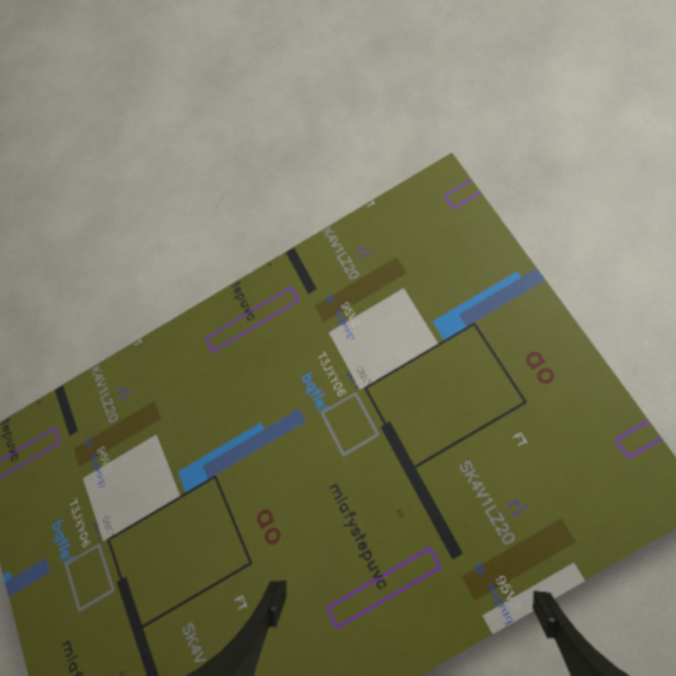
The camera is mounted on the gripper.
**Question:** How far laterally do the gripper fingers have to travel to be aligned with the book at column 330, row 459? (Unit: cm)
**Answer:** I'd say 2.7 cm to the left.

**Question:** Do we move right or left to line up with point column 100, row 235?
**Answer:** The answer is left.

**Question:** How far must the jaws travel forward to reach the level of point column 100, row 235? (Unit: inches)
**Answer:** Estimated 5.3 in.

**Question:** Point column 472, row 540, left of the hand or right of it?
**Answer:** Point column 472, row 540? right.

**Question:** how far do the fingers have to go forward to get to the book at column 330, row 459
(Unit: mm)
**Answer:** Roughly 61 mm ahead of the tips.

